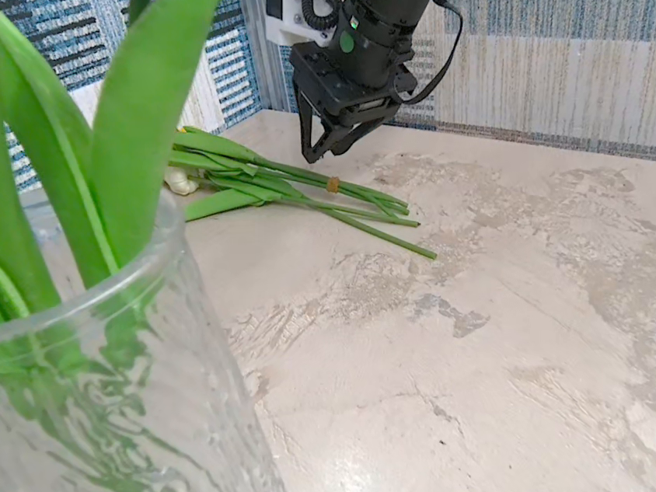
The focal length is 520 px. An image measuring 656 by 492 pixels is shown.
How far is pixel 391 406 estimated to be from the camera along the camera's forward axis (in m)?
0.33

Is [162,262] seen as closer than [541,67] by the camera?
Yes

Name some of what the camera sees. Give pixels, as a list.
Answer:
- clear glass vase [110,403]

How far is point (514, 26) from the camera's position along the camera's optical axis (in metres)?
0.62

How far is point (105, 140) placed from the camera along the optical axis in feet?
0.43

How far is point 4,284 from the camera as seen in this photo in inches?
4.72

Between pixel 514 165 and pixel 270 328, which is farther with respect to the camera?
pixel 514 165

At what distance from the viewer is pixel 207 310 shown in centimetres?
14.4

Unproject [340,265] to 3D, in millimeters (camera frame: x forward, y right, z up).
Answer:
(464, 13, -17)

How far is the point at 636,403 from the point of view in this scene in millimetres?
299

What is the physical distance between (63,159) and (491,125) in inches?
25.55

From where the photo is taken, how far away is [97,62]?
2.138ft

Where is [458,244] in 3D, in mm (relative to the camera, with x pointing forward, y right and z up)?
(465, 119, 1)

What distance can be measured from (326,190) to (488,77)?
0.28 meters

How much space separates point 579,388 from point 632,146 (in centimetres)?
40.3

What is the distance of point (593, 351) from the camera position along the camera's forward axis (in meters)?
0.34

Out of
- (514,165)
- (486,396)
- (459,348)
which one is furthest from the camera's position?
(514,165)

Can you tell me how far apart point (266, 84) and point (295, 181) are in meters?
0.34
